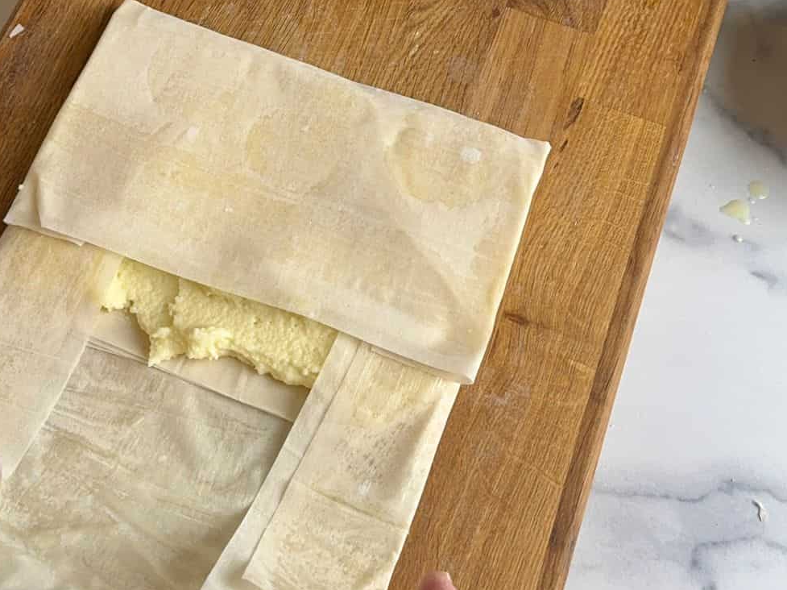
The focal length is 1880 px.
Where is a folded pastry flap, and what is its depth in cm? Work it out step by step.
Position in the image: (286, 189)
Edge pixels: (58, 115), (511, 259)
Span in pixels = √((511 − 58)² + (259 − 115)²) = 475 px
True span ≈ 19.0 cm
Distance from the camera = focal length × true span ÷ span in pixels = 1880 × 19.0 ÷ 475 = 75.2 cm
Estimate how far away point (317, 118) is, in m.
0.770
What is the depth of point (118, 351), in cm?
73.0
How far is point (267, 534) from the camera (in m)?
0.687
